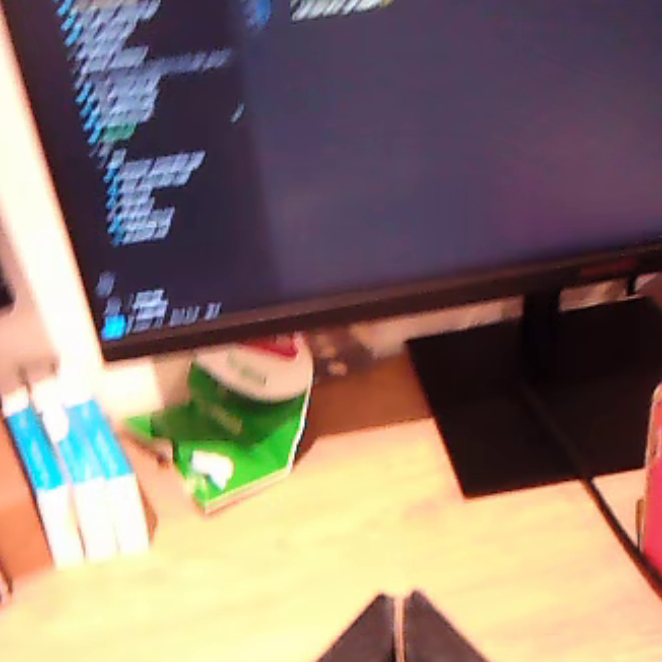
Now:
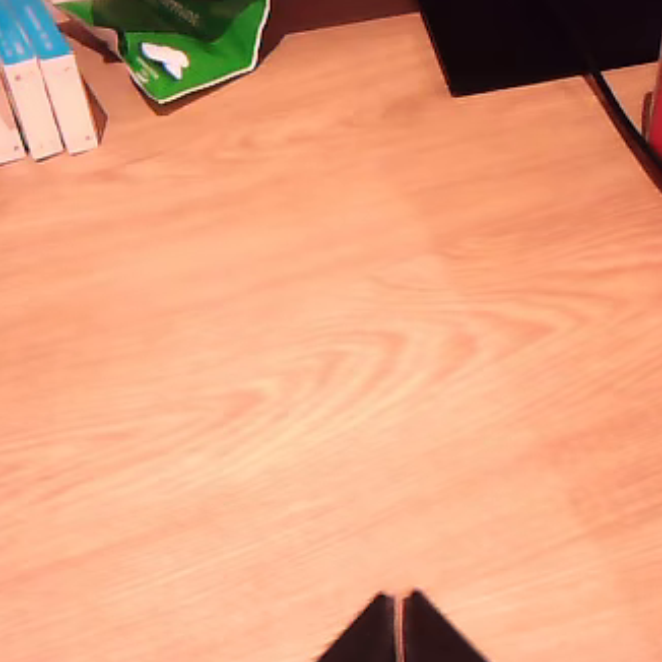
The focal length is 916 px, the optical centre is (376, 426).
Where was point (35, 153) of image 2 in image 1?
[92, 559]
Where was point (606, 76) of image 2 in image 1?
[600, 484]
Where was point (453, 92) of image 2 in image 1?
[466, 494]
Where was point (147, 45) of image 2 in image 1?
[197, 455]
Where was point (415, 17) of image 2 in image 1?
[429, 423]
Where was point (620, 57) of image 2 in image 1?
[611, 465]
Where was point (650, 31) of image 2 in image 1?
[637, 446]
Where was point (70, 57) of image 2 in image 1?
[131, 476]
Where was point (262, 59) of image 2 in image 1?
[297, 464]
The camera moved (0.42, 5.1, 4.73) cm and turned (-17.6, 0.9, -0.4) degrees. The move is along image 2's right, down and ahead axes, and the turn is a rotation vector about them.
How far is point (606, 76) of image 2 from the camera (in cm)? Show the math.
Match in image 1: (600, 484)
Lens distortion: small
Without the rotation = (600, 484) rotated by (17.6, -0.9, 0.4) degrees = (591, 200)
Shift in y = 200 - 76 = 124 px
Pixels from centre = 200 - 426 = -226 px
Depth = (focal length * move down - pixels from centre * move ahead) / shift = (916 * 5.1 - (-226) * 4.73) / 124 = (4671.6 - (-1068.98)) / 124 = 5740.58 / 124 = 46.3 cm
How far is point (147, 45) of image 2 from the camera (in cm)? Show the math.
Match in image 1: (197, 455)
Lens distortion: small
Without the rotation = (197, 455) rotated by (17.6, -0.9, 0.4) degrees = (175, 165)
Shift in y = 165 - 45 = 120 px
Pixels from centre = 165 - 426 = -261 px
Depth = (focal length * move down - pixels from centre * move ahead) / shift = (916 * 5.1 - (-261) * 4.73) / 120 = (4671.6 - (-1234.53)) / 120 = 5906.13 / 120 = 49.2 cm
